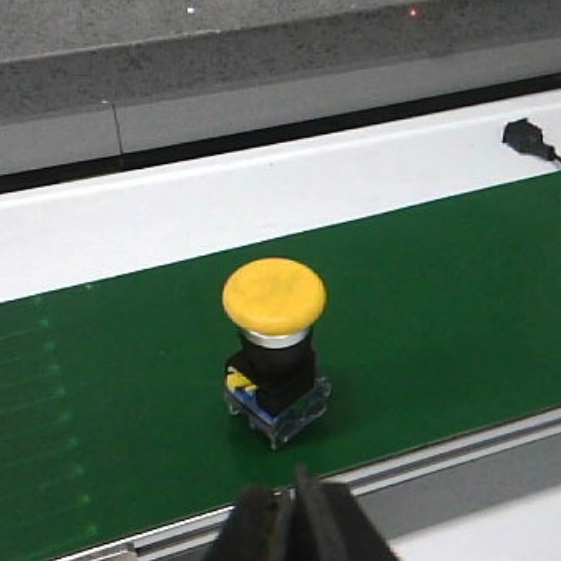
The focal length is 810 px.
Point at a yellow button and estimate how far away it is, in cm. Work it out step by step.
Pixel: (274, 296)
Endpoints: (223, 297), (326, 297)
Size in the image = 326 − 223 = 103 px
Real size ≈ 3.7 cm
Depth = focal length × real size ÷ size in the image = 810 × 3.7 ÷ 103 = 29.1 cm
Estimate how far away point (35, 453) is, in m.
0.341
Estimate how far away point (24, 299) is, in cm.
40.2
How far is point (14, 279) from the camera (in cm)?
51.0
